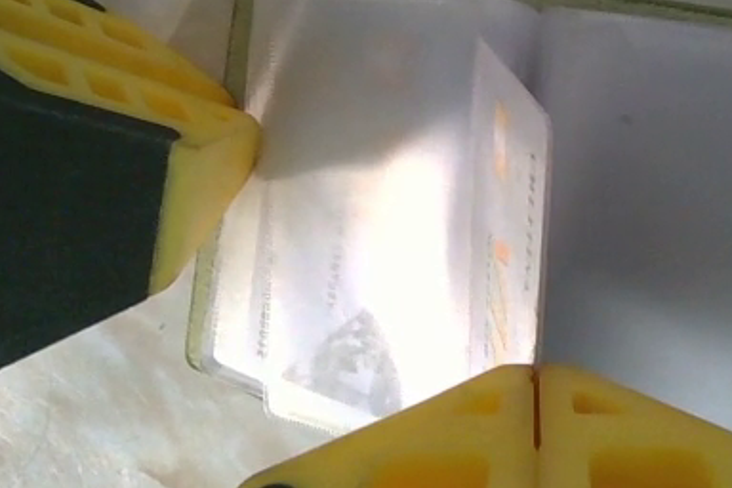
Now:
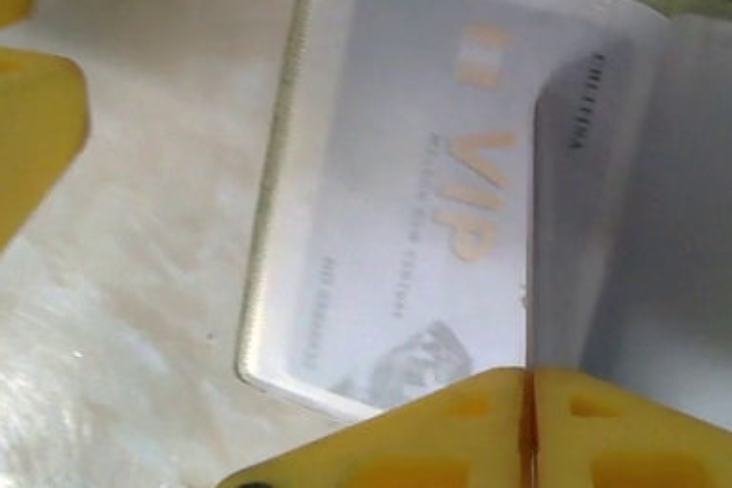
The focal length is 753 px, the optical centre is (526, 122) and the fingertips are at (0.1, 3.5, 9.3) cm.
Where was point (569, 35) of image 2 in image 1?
[460, 34]
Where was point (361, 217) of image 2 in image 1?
[297, 217]
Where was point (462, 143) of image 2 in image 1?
[377, 142]
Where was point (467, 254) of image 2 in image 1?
[386, 245]
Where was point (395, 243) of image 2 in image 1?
[326, 238]
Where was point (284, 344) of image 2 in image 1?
[238, 335]
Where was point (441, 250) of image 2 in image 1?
[364, 243]
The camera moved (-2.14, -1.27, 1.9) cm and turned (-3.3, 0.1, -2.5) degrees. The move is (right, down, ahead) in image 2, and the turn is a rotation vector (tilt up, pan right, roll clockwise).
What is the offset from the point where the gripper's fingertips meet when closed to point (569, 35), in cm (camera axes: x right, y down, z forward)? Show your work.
Same point in image 1: (460, 34)
Lens distortion: small
Without the rotation = (460, 34) rotated by (3.3, -0.1, 2.5) degrees = (463, -13)
Shift in x = 463 − 569 = -106 px
Pixels from centre = 463 − 526 = -63 px
Depth = (focal length × move right − pixels from centre × move ahead) ÷ shift = (753 × (-2.14) − (-63) × 1.9) ÷ (-106) = (-1611.42 − (-119.7)) ÷ (-106) = -1491.72 ÷ (-106) = 14.1 cm
Right of the camera = (x − centre x) × depth ÷ focal length = (569 − 526) × 14.1 ÷ 753 = 0.8 cm
Down from the camera = (y − centre y) × depth ÷ focal length = (35 − 122) × 14.1 ÷ 753 = -1.6 cm
Offset = (right, down, depth) − fingertips = (0.8, -1.6, 14.1) − (0.1, 3.5, 9.3) = (0.7, -5.1, 4.8) cm
Between the fingers? no
